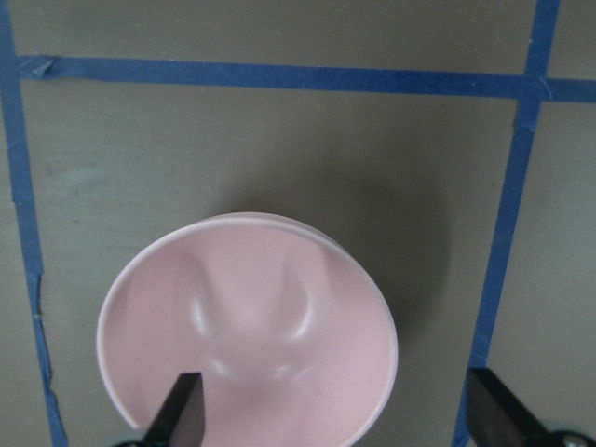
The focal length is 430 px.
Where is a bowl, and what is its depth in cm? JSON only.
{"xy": [249, 300], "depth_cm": 22.0}
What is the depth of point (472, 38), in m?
0.184
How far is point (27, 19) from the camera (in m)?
0.185
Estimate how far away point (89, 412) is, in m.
0.248
